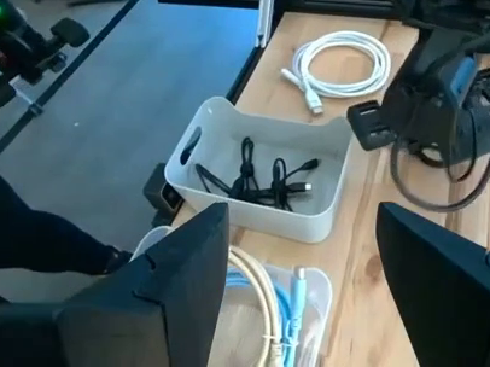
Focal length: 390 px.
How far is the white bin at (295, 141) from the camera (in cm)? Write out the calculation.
True size ≈ 21.0 cm
Edges: (176, 147), (342, 184)
Size in the image = √((342 − 176)² + (184 − 147)²) = 170 px
Distance from the camera = focal length × true size / size in the image = 390 × 21.0 / 170 = 48.2 cm
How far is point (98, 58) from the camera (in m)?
2.229
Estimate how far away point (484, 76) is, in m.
0.450
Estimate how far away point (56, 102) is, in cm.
204.2
